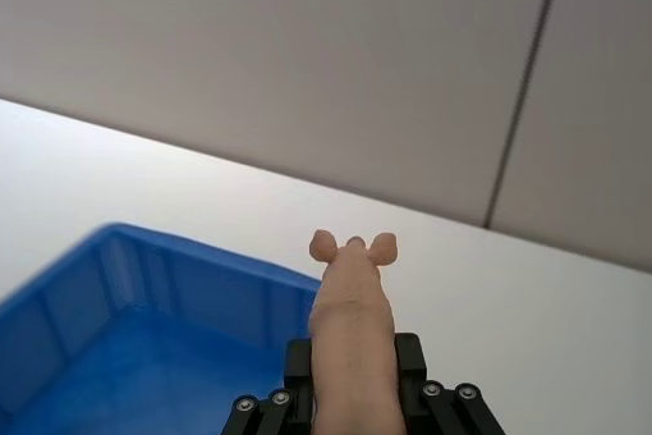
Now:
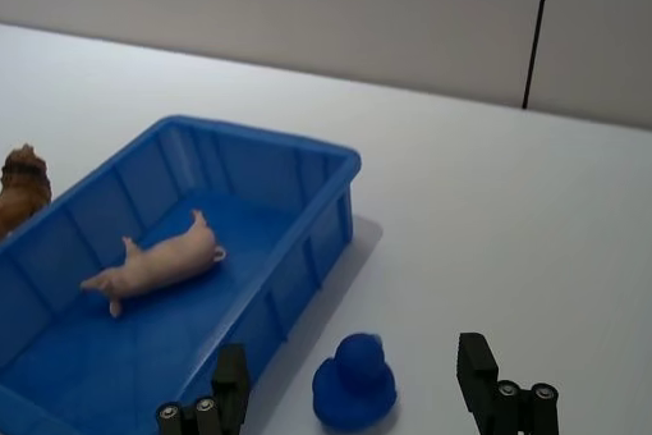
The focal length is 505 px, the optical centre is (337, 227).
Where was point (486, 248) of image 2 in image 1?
hidden
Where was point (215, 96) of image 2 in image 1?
[158, 185]
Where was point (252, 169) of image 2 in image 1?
[208, 293]
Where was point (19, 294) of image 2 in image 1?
out of view
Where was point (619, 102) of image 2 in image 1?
[581, 232]
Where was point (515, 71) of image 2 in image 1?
[482, 190]
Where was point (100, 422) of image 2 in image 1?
out of view
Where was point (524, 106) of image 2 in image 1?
[488, 225]
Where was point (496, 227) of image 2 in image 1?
[476, 370]
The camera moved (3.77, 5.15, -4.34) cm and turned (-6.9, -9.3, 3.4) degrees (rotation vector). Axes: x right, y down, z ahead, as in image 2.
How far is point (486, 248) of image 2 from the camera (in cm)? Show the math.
Same point in image 1: hidden, so can't triangulate
Depth ≈ 36.9 cm
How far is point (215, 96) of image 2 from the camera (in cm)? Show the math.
Same point in image 1: (158, 185)
Lens distortion: small
With the camera's turn undone = (158, 185) rotated by (6.9, 9.3, -3.4) degrees = (240, 134)
Parallax in y = 134 - 96 = 38 px
Pixels from centre = 134 - 227 = -93 px
Depth = (focal length * move down - pixels from centre * move ahead) / parallax = (505 * 5.15 - (-93) * (-4.34)) / 38 = (2600.75 - 403.62) / 38 = 2197.13 / 38 = 57.8 cm
